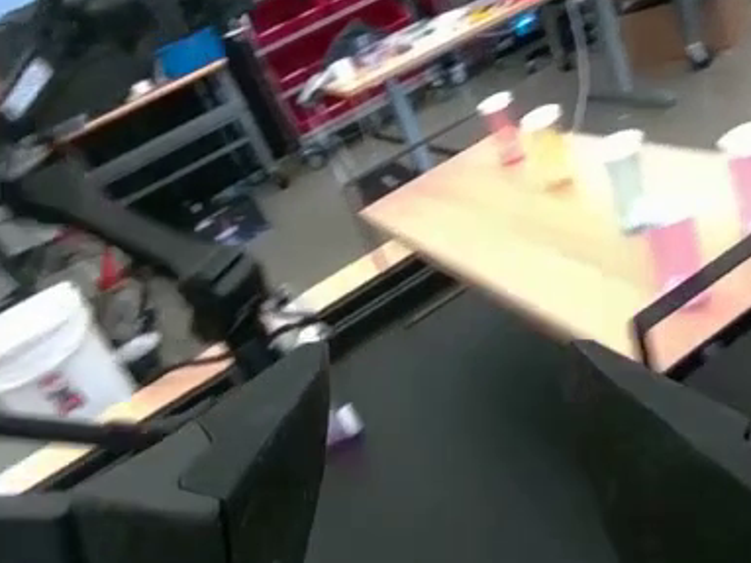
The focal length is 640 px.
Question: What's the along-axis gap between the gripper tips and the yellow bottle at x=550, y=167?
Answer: Roughly 422 mm.

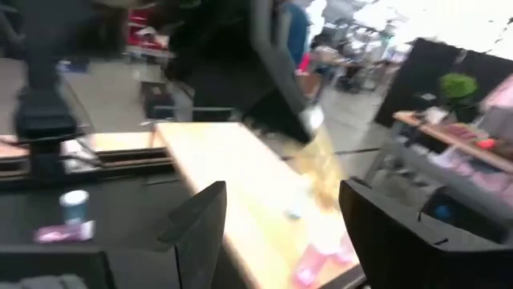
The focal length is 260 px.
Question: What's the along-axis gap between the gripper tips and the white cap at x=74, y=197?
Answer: Roughly 239 mm.

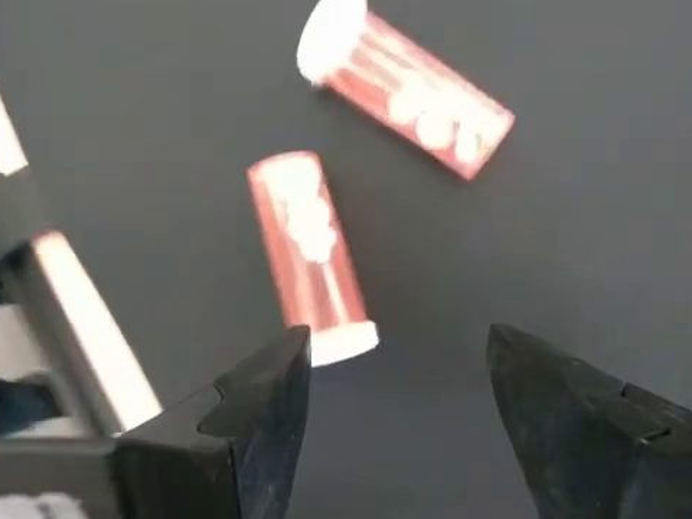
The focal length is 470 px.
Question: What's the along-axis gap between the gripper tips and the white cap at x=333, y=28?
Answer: Roughly 68 mm.

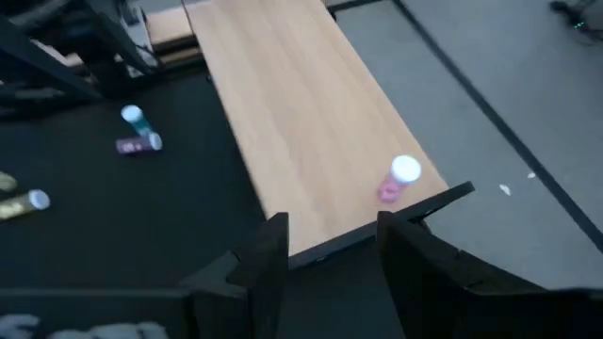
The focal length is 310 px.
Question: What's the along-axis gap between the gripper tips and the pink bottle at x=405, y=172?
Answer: Roughly 164 mm.

